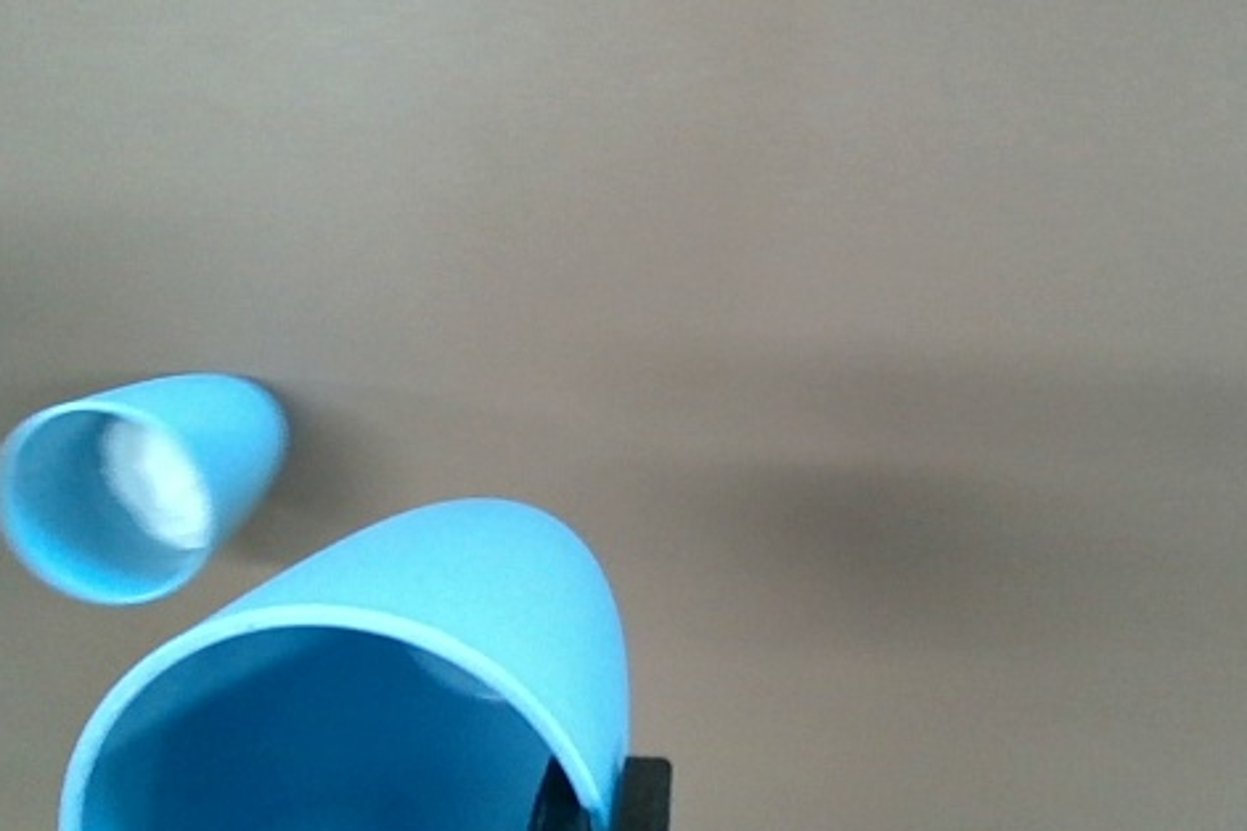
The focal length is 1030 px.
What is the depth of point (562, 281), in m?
0.45
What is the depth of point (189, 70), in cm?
42.7
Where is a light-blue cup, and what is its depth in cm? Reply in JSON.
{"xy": [125, 485], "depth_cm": 43.5}
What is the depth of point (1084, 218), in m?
0.44
